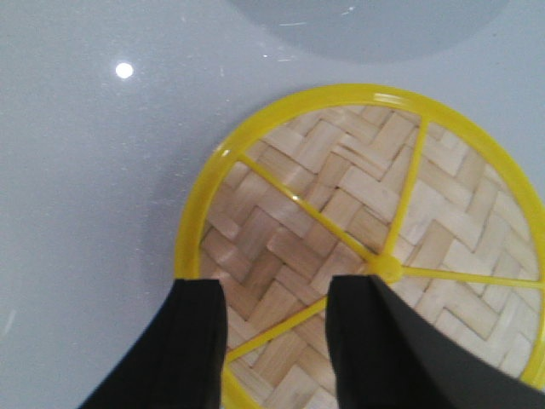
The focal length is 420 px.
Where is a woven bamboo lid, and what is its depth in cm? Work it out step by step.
Pixel: (347, 187)
Edge pixels: (197, 268), (536, 230)
Apparent size = sqrt((536 - 197)^2 + (268 - 230)^2) = 341 px
Actual size ≈ 19.3 cm
Depth = focal length * actual size / apparent size = 420 * 19.3 / 341 = 23.8 cm
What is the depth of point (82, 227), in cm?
25.2
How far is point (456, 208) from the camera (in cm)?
23.2
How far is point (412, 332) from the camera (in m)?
0.08
